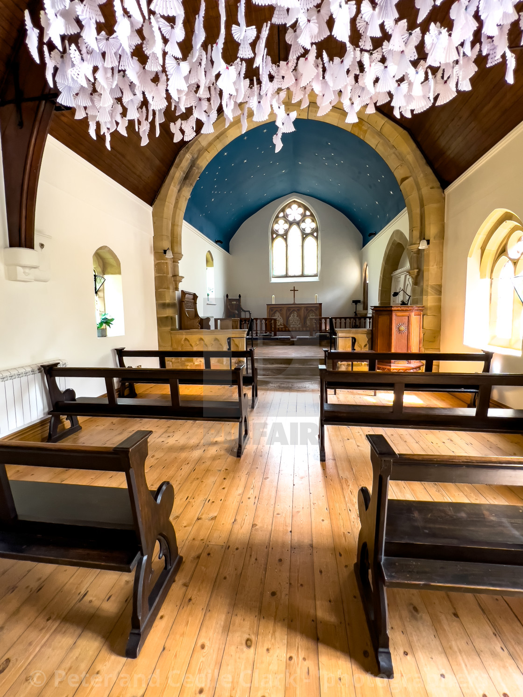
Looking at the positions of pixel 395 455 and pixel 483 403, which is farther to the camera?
pixel 483 403

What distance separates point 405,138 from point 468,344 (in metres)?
3.17

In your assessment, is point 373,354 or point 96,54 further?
point 373,354

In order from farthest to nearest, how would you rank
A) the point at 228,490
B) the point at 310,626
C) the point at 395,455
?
the point at 228,490 > the point at 310,626 > the point at 395,455

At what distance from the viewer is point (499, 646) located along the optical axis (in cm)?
126

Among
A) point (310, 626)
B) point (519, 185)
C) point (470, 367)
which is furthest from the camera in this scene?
point (470, 367)

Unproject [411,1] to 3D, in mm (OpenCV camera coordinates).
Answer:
(1502, -3472, 3488)

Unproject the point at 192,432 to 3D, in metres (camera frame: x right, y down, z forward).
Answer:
(-0.68, 0.83, 3.42)

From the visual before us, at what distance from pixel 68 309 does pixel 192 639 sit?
340 cm

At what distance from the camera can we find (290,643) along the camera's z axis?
1.28 metres

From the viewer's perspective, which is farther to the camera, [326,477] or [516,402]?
[516,402]

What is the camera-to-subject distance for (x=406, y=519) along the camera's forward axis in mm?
1375

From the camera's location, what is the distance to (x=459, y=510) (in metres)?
1.42

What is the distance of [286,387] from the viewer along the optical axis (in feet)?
16.9

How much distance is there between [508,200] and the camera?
12.0 feet

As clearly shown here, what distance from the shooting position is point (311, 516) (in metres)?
2.03

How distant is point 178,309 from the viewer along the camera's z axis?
6.49m

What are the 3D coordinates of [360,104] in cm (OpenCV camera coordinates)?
(48, -119, 169)

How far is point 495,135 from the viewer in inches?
148

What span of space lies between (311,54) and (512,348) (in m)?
3.99

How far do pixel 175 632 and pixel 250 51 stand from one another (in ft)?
7.43

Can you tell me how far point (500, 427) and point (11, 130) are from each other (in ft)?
14.8

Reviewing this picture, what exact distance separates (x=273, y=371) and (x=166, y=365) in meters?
1.93
